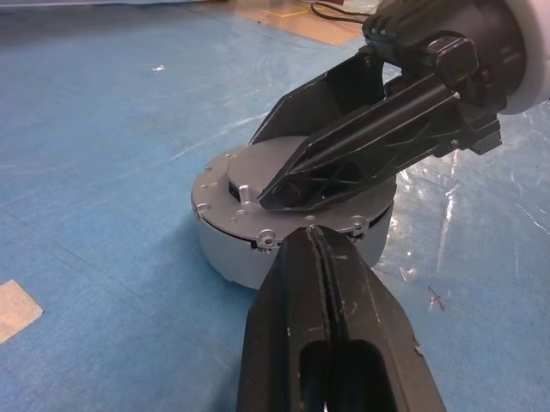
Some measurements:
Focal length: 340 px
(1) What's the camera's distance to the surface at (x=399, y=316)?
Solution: 6.5 cm
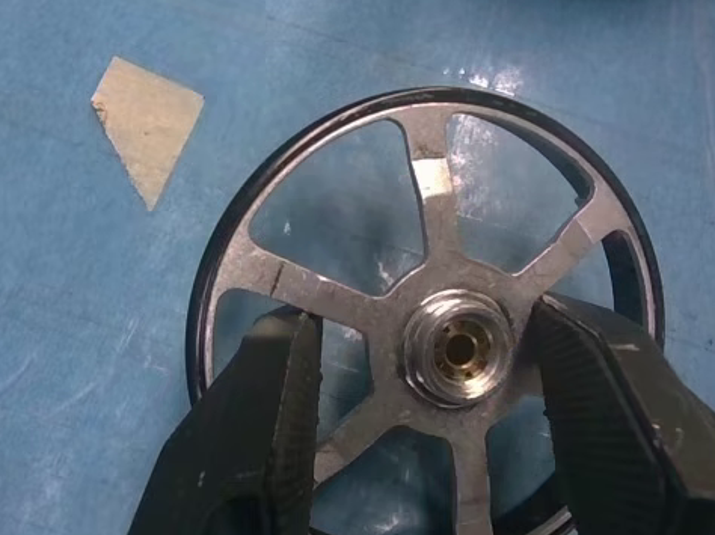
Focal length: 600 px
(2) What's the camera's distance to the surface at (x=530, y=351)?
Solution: 10.1 cm
